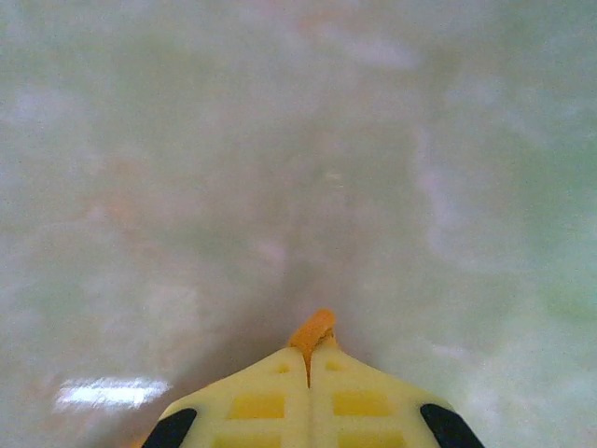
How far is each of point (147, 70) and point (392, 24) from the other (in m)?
0.07

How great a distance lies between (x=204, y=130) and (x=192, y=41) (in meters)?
0.03

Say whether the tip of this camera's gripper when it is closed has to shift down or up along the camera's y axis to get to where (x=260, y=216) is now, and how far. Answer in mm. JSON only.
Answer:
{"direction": "up", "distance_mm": 39}

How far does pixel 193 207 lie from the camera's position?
0.11 meters

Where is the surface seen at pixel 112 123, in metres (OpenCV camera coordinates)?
(-0.055, -0.030, 0.105)

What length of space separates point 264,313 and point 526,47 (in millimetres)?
116

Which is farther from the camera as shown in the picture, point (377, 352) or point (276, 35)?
point (377, 352)

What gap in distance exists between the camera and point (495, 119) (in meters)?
0.11

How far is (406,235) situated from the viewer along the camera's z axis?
0.12 meters

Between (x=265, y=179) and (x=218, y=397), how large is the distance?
0.209ft

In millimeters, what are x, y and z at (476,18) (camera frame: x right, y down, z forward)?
(52, -61, 107)

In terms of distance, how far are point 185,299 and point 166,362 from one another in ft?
0.08

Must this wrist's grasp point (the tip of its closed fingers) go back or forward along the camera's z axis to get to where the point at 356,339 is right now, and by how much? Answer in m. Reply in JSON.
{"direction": "forward", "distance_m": 0.031}

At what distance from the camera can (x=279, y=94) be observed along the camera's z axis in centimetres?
10.7

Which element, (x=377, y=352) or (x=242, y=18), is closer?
(x=242, y=18)

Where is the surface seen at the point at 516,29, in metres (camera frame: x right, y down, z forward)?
(0.065, -0.059, 0.108)

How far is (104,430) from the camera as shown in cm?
12.4

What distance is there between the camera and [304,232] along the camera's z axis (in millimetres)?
116

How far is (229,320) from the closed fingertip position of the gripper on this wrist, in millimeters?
37

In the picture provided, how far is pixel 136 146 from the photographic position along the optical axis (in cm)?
10.7

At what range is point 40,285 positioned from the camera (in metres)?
0.11

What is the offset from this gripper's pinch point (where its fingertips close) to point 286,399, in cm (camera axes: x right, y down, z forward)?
(-0.4, -0.4, -2.5)

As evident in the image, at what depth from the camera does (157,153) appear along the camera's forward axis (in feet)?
0.35

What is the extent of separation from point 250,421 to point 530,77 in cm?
12.3
